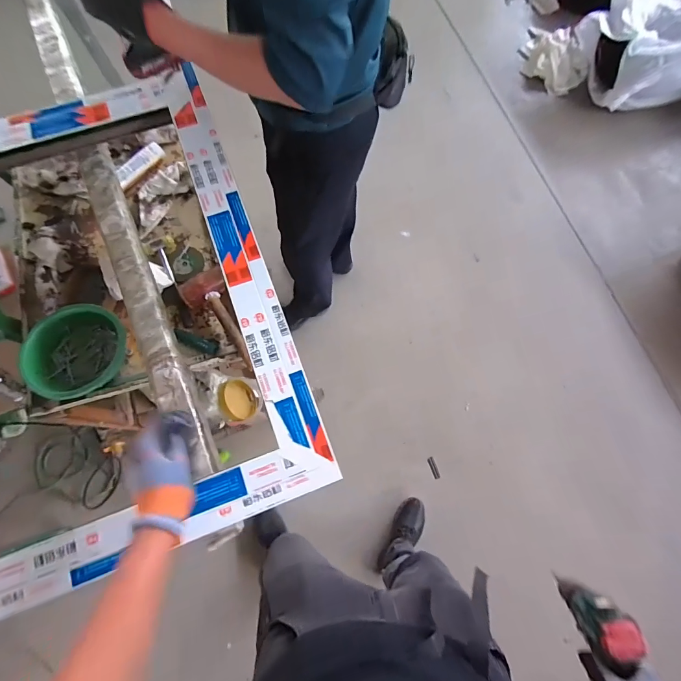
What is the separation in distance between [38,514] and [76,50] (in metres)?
1.974

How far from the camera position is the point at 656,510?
1574 millimetres

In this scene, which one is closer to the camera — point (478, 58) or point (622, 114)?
point (622, 114)

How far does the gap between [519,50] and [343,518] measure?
102.17 inches

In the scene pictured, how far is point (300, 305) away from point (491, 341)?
1.204 metres

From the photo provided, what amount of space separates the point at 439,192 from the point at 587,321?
93.2cm

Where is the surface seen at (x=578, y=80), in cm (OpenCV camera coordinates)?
(131.9, -144.1, 201.2)

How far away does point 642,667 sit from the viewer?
478 millimetres

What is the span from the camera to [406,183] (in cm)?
183.1

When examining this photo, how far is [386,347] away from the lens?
6.779 feet

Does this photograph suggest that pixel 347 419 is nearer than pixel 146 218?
No

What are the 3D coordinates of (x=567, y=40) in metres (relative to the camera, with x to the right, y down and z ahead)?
(1.254, -1.655, 2.001)

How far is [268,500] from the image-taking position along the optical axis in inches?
21.85

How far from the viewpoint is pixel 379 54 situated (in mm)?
662

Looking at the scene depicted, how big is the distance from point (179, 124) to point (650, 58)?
216.3cm

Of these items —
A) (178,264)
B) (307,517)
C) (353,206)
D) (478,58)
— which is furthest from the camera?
(478,58)

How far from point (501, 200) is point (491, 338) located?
73.6cm

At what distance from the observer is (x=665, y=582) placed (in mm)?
1562

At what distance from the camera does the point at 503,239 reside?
1.798 m

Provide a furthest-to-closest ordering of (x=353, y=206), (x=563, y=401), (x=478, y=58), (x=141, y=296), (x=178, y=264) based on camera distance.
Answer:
(x=478, y=58), (x=563, y=401), (x=353, y=206), (x=178, y=264), (x=141, y=296)

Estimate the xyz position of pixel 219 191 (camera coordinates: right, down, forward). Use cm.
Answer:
(-23.6, -29.1, 70.7)

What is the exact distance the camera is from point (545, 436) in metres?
1.904

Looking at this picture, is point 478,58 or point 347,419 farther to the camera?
point 478,58
